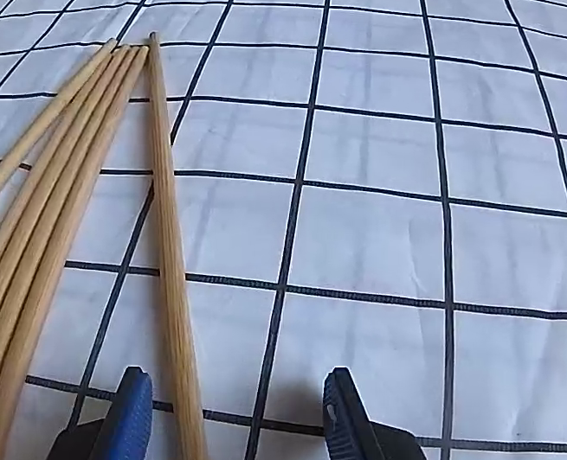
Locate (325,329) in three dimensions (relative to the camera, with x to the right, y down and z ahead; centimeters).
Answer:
(1.1, 2.6, 13.8)

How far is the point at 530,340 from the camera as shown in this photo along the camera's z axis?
0.13 metres

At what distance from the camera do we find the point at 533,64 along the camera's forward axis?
209 millimetres

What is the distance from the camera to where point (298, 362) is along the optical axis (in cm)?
13.2

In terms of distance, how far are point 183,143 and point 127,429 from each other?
4.43 inches

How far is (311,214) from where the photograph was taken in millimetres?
161

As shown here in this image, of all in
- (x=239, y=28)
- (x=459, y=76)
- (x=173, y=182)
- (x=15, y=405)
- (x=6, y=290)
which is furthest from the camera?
(x=239, y=28)

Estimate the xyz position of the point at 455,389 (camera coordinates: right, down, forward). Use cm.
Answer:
(4.4, 4.0, 12.6)

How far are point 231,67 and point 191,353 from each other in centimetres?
12.3

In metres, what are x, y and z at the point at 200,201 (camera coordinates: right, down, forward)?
(-0.026, -0.009, 0.165)

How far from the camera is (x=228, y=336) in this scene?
0.14m

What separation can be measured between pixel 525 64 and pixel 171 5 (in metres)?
0.17

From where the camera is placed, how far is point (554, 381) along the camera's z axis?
12.5 centimetres

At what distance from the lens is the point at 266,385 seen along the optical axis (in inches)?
5.07

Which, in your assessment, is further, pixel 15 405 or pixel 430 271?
pixel 430 271

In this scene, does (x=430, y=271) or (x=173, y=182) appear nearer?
(x=430, y=271)

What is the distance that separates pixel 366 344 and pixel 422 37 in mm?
148

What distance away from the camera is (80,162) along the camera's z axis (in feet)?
0.58

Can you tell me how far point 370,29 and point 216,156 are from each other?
0.10 metres

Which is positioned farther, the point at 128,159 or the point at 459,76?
the point at 459,76

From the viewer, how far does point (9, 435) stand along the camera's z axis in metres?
0.12

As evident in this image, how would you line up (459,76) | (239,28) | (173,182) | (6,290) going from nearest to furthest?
(6,290), (173,182), (459,76), (239,28)

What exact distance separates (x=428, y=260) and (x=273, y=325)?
4.9cm
